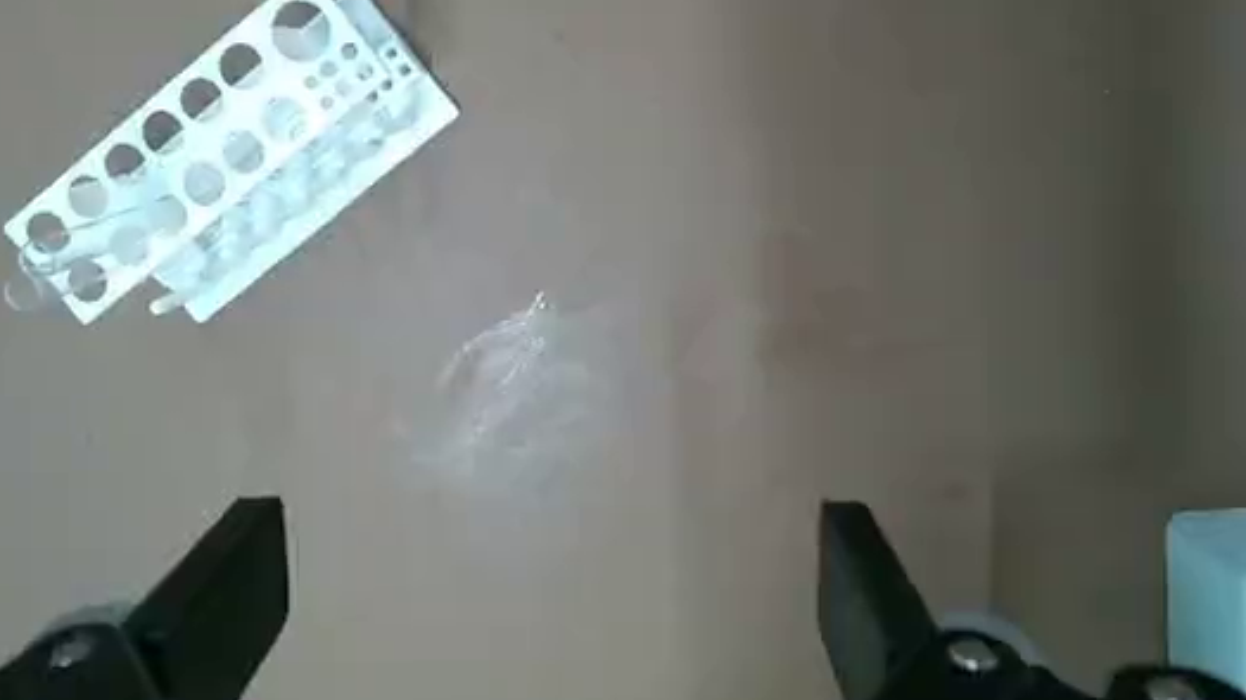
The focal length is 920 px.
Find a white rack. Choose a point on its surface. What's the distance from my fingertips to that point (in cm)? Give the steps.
Where the fingertips would meet: pixel (558, 516), depth ≈ 15.6 cm
White rack: pixel (221, 155), depth ≈ 48.4 cm
Ahead = object depth − fingertip depth = 48.4 − 15.6 = 32.8 cm
Right of the fingertips ≈ -19.5 cm
Down from the fingertips ≈ -8.3 cm
Distance = √(ahead² + right² + down²) = √(32.8² + (-19.5)² + (-8.3)²) = 39.1 cm
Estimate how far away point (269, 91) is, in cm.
47.7
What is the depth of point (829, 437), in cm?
59.6
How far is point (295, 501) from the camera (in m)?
0.62
